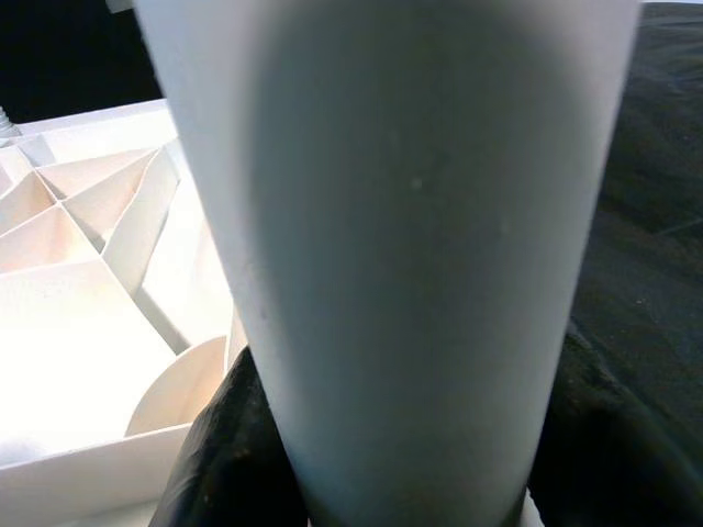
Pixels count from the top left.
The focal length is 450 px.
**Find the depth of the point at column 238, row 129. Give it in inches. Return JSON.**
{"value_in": 1.8}

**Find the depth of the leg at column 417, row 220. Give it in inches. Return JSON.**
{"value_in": 1.8}

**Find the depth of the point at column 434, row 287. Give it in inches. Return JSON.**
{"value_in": 2.0}

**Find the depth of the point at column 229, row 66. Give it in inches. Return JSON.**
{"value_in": 1.7}

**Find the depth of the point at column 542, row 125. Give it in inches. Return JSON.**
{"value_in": 1.7}

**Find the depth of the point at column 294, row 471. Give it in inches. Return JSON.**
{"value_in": 2.4}

